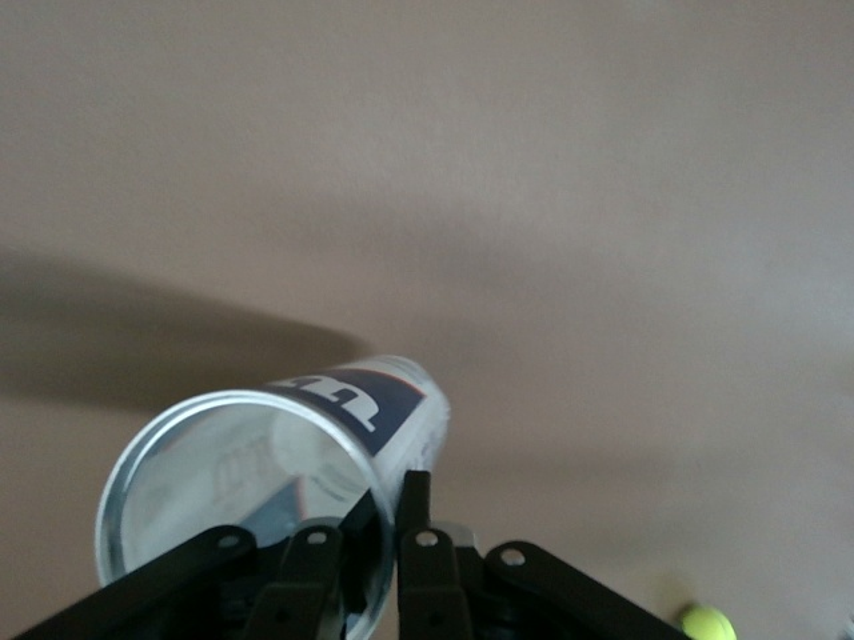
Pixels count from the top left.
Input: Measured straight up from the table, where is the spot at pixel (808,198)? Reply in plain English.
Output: Relative to the table, the height of the spot at pixel (808,198) is 0.000 meters.
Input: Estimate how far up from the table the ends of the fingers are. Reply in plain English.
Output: The fingertips are 0.187 meters off the table.
